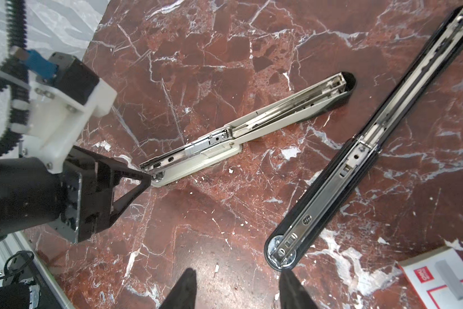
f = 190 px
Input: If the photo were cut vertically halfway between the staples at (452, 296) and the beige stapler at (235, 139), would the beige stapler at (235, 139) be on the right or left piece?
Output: Left
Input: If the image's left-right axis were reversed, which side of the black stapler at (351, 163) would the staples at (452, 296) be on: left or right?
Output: Left
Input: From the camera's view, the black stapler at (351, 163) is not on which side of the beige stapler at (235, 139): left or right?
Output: Left
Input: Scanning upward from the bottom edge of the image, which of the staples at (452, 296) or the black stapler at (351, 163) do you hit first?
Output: The staples
